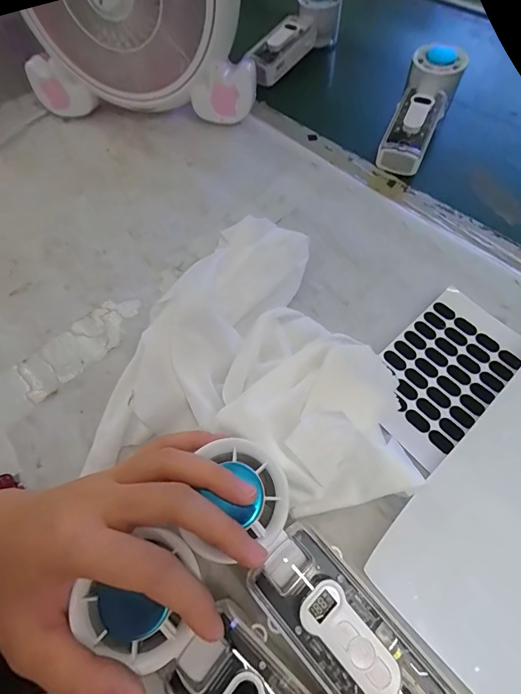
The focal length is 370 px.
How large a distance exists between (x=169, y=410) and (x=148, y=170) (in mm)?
273

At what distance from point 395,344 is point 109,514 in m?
0.221

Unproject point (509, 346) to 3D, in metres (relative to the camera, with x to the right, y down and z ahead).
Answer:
(0.189, -0.001, 0.284)

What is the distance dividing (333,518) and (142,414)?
0.458 ft

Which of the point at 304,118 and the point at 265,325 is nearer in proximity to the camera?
the point at 265,325

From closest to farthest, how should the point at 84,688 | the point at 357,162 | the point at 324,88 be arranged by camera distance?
the point at 84,688, the point at 357,162, the point at 324,88

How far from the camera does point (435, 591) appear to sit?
207 millimetres

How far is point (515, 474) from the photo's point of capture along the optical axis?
0.767 feet

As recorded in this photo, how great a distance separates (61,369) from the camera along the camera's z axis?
28.5 centimetres

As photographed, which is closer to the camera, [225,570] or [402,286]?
[225,570]

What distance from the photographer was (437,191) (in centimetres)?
50.5

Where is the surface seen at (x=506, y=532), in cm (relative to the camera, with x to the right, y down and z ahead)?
(14.5, 11.0, 22.1)

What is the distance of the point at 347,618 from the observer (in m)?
0.174

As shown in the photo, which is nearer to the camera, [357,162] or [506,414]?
[506,414]

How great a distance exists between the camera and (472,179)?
50.1 centimetres

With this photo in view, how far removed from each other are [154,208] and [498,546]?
0.388m

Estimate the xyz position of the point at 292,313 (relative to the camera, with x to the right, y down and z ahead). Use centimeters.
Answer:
(2.4, -2.5, 27.8)

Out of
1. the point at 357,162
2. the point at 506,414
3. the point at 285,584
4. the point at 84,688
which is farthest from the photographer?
the point at 357,162

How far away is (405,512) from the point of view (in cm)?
21.6

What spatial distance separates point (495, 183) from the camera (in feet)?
1.649

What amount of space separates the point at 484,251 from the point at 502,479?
0.684ft

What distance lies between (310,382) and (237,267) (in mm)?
117

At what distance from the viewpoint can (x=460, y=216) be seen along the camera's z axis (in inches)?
14.30
